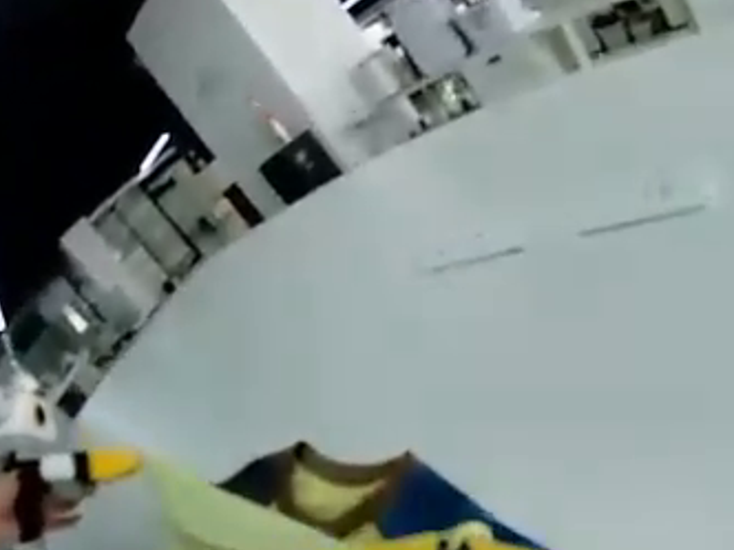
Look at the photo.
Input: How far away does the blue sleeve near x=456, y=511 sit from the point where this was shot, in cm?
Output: 21.7 centimetres
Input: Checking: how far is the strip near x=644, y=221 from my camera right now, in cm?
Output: 31.4 centimetres
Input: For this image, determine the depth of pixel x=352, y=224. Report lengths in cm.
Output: 81.1 centimetres
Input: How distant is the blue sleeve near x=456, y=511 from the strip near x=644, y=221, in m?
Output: 0.259 metres
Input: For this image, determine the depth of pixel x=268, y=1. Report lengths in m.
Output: 2.661 metres
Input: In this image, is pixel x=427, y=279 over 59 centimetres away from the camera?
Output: no
